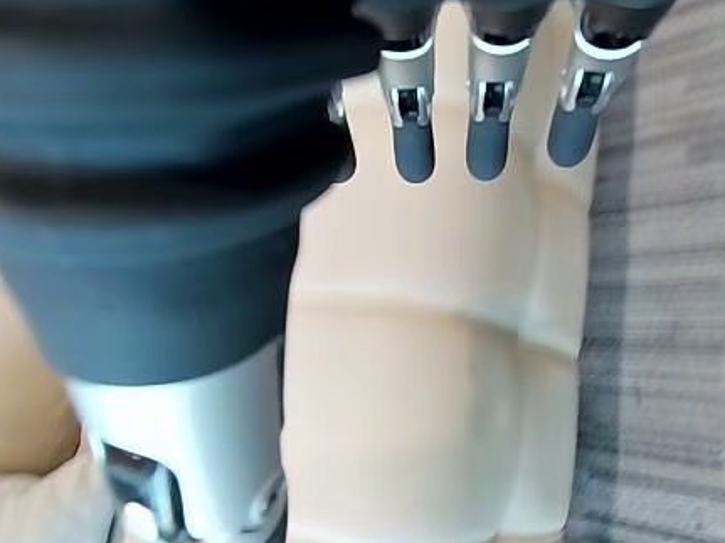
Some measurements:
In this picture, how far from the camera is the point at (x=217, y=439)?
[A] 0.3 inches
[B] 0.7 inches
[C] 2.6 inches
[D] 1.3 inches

C

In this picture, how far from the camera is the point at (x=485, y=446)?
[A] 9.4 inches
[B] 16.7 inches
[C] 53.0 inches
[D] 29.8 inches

B

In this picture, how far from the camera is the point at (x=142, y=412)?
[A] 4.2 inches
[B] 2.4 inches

B

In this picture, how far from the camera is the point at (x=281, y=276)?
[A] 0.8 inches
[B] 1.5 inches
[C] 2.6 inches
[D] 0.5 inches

C

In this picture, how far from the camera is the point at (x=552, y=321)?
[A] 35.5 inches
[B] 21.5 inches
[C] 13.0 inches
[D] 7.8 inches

B

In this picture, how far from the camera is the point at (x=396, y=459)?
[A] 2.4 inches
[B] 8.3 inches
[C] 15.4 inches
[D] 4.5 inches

C

